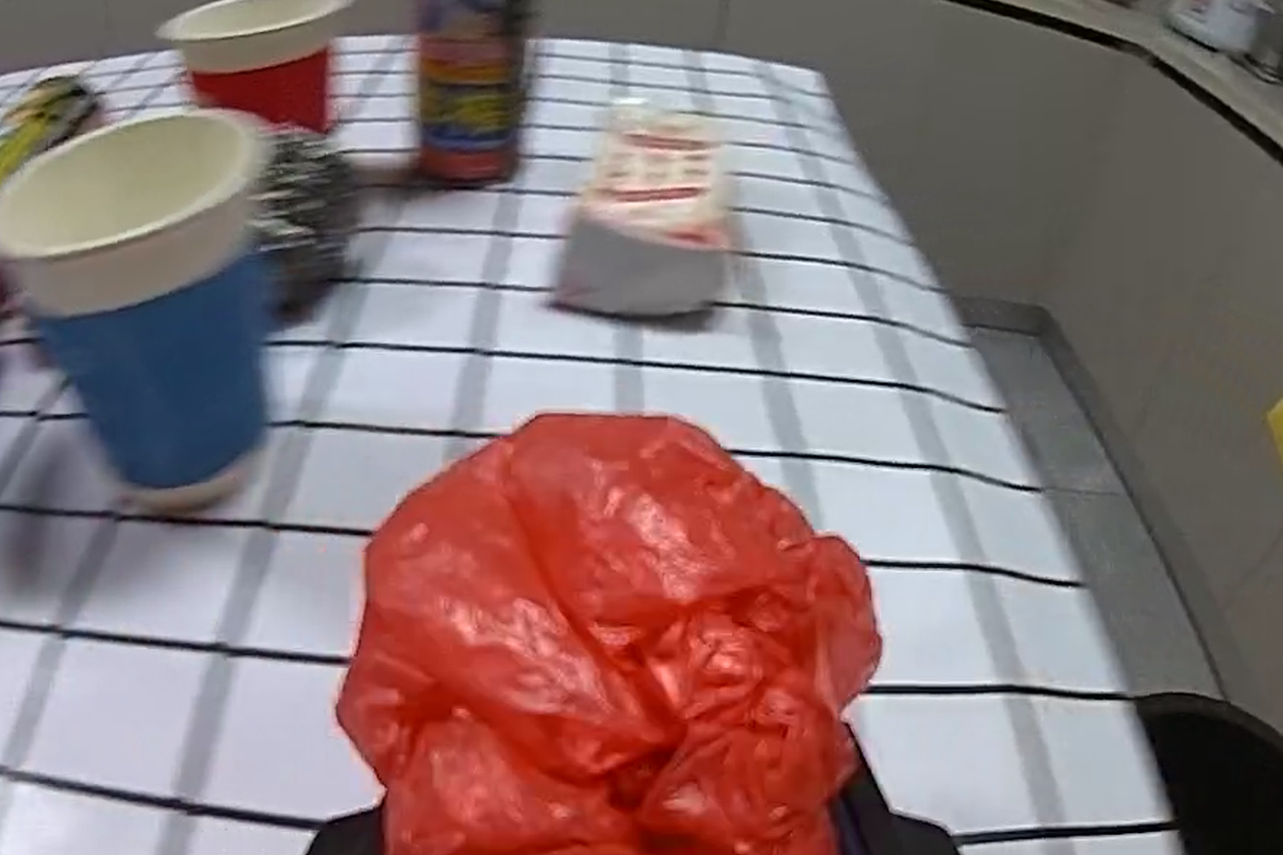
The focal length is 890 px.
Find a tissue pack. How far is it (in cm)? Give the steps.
Location: (653, 229)
Opposite edges: (576, 201), (735, 231)
Span in pixels = √((735 − 576)² + (231 − 201)²) = 162 px
Real span ≈ 5.5 cm
Depth = focal length × real span / span in pixels = 890 × 5.5 / 162 = 30.2 cm
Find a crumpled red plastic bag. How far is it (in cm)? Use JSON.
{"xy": [616, 809], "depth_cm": 8.3}
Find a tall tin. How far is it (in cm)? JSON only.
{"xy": [479, 34], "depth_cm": 29.8}
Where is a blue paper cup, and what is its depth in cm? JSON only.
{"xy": [152, 316], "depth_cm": 16.3}
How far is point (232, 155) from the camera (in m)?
0.181
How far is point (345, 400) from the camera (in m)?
0.243
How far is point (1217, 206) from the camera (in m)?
1.238
